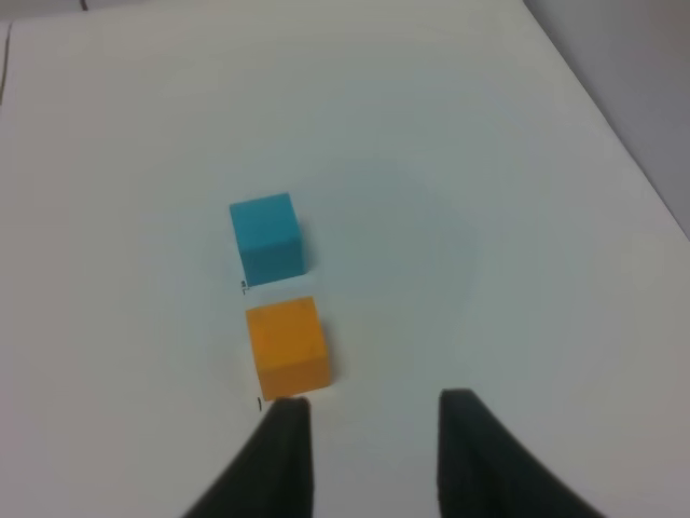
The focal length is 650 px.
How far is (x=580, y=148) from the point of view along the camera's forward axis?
53.8 cm

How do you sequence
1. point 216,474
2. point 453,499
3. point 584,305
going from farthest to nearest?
point 584,305 > point 216,474 > point 453,499

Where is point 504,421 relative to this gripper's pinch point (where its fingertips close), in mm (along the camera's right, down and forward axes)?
(90, 65, 268)

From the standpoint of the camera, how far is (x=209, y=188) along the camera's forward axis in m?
0.507

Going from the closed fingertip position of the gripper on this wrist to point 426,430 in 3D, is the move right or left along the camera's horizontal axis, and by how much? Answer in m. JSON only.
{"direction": "right", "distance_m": 0.044}

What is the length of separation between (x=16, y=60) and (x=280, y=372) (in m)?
0.432

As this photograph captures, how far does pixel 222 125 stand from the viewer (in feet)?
1.812

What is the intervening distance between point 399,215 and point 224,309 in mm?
148

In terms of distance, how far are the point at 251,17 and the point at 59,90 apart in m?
0.196

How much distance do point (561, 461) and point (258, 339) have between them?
0.604ft

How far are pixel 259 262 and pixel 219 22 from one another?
329 millimetres

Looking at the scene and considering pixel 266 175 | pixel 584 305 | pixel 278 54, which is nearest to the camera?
pixel 584 305

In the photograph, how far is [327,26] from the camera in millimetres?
646

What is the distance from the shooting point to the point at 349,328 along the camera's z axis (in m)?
0.428

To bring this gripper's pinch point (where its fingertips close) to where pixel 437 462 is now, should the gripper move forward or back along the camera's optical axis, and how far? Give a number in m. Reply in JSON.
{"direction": "forward", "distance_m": 0.251}

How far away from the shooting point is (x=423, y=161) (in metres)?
0.527

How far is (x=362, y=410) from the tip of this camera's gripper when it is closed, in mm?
279

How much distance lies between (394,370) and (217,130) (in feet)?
0.866

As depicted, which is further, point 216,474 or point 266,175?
point 266,175

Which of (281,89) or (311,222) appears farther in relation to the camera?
(281,89)

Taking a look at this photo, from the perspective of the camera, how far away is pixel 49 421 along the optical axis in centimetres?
38.6

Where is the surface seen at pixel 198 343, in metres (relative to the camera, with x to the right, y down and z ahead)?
(-0.095, 0.053, 0.420)

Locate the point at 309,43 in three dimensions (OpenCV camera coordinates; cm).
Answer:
(-3.6, -20.5, 62.7)

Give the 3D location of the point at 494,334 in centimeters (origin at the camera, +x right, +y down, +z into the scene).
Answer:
(9.5, 4.8, 42.6)

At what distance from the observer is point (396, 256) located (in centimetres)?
46.6

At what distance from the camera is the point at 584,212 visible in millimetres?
493

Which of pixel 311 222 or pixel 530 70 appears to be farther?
pixel 530 70
